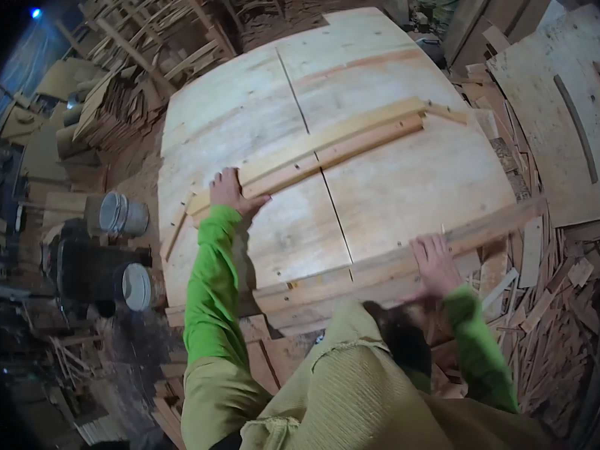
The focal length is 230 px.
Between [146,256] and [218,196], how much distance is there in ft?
4.822

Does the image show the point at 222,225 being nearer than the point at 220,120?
Yes

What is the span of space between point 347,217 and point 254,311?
29.4 centimetres

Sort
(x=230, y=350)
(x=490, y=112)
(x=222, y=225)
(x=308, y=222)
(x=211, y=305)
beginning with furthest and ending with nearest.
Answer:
(x=490, y=112)
(x=308, y=222)
(x=222, y=225)
(x=211, y=305)
(x=230, y=350)

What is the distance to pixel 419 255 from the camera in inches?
15.38

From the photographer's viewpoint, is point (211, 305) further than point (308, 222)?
No

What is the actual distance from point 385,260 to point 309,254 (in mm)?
159

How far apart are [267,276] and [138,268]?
42.58 inches

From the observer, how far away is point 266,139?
0.567 meters

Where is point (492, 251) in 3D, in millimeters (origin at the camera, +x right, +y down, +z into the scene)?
(964, 137, 857)

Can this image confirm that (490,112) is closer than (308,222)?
No

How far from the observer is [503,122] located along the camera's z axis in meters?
0.800

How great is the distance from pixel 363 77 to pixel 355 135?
0.232 metres

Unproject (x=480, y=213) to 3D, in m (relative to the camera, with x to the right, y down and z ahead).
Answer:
(0.414, -0.028, 0.410)

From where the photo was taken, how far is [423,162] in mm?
468

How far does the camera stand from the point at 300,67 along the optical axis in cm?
60.3

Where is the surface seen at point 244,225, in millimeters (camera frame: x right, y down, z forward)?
(-133, 2, 537)

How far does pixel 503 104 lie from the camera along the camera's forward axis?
30.78 inches

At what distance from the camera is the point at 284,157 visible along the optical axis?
0.550 metres

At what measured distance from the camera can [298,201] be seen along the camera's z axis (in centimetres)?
51.8

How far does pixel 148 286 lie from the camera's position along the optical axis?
3.629 feet

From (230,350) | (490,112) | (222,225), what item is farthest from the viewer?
(490,112)

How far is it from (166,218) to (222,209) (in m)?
0.246
